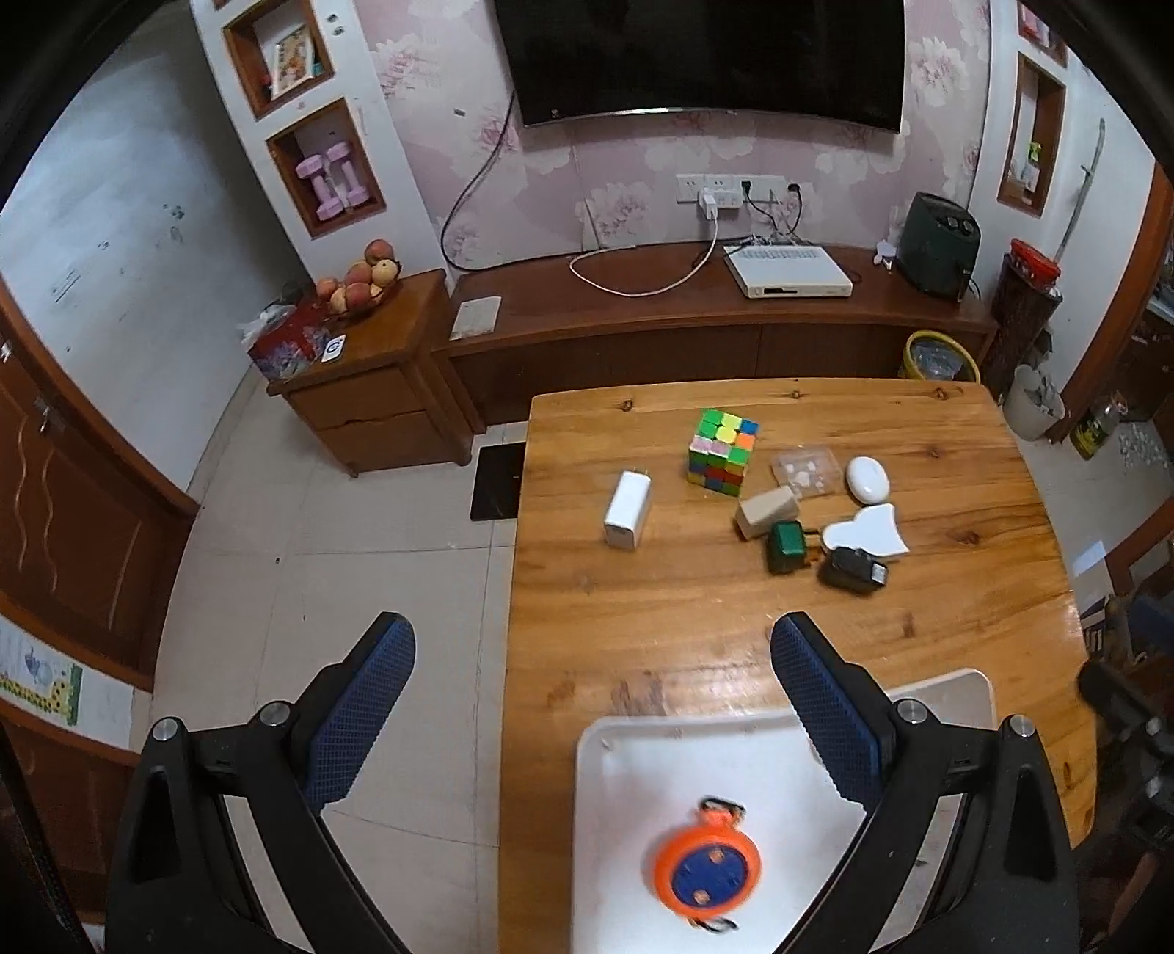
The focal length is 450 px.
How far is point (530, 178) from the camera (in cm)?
104.8
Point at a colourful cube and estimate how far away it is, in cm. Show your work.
Location: (723, 442)
Opposite edges: (708, 488), (731, 414)
Size in pixels = sqrt((731 - 708)**2 + (488 - 414)**2) = 77 px
Real size ~ 7.4 cm
Distance = focal length * real size / size in pixels = 450 * 7.4 / 77 = 43.2 cm
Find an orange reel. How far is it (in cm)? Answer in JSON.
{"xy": [706, 869], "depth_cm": 21.5}
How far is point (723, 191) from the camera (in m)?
1.052
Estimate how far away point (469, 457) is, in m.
1.349
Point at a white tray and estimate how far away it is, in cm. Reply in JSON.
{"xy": [642, 776], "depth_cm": 30.0}
